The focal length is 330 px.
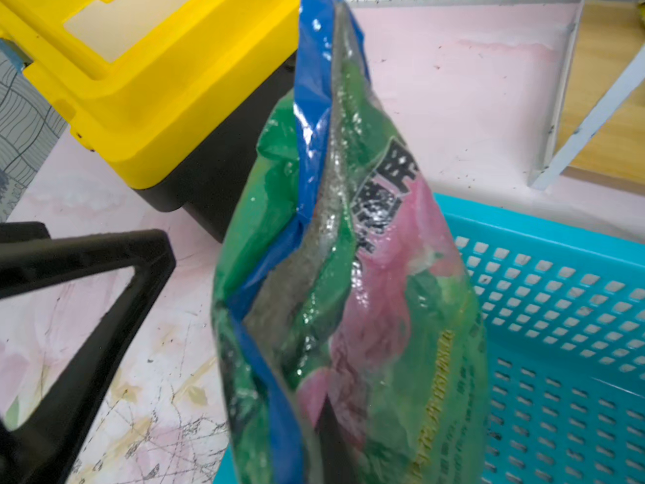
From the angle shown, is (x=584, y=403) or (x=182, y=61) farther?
(x=584, y=403)

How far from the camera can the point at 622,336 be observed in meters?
0.21

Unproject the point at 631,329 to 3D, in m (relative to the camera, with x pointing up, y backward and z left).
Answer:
(-0.046, -0.203, -0.174)

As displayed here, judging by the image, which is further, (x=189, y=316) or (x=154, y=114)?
(x=189, y=316)

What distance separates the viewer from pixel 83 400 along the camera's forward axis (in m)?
0.08

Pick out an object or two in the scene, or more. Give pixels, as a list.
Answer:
- green fertilizer bag (341,265)

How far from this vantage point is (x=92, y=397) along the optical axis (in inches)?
3.24

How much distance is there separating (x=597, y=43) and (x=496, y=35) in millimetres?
103

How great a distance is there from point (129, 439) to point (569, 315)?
1.064ft

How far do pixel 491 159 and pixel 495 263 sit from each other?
15.5 cm

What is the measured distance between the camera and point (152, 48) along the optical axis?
0.17m

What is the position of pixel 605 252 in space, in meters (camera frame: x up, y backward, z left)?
(-0.004, -0.173, -0.138)

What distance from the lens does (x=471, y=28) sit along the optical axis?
40.1 centimetres

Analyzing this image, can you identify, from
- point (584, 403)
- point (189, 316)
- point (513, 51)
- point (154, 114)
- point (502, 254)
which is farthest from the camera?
point (513, 51)

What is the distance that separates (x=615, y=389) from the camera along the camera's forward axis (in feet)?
0.79

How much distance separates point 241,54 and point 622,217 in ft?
1.06

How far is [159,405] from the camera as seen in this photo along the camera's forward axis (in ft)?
0.88

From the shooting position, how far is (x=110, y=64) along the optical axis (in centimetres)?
17.2
